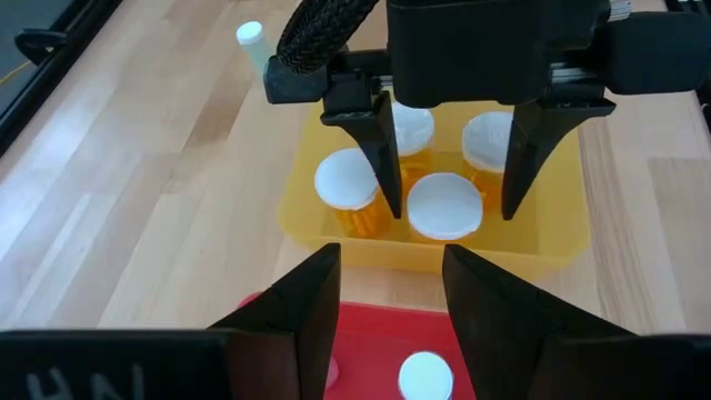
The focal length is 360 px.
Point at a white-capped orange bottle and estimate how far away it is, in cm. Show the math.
Location: (446, 208)
Edge pixels: (407, 206), (482, 206)
Size in the image = 482 - 407 = 75 px
Physical size ≈ 4.4 cm
Depth = focal length · physical size / size in the image = 360 · 4.4 / 75 = 21.1 cm
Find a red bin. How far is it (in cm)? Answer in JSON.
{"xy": [368, 333], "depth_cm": 25.1}
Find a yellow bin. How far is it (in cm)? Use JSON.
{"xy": [434, 239], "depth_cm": 21.3}
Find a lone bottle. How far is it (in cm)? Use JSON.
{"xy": [251, 40], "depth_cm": 35.5}
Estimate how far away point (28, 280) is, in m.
0.33
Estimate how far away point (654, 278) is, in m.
0.24
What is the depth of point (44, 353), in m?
0.04
